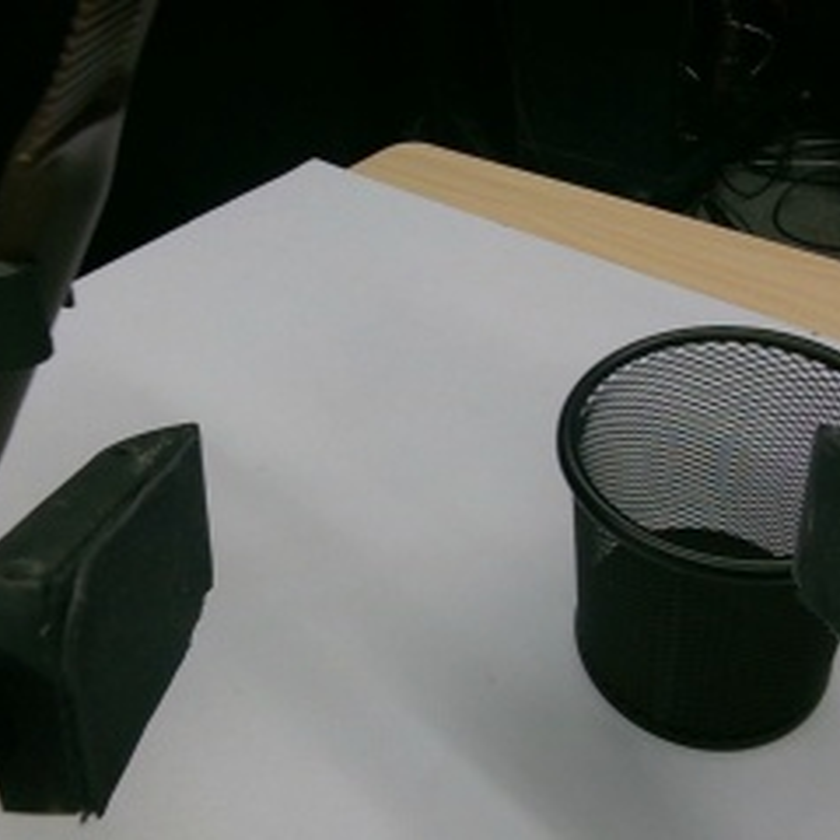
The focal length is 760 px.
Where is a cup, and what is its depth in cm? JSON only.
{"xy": [698, 411], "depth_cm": 23.6}
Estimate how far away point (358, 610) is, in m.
0.29
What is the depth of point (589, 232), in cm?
50.3
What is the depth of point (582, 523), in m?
0.21
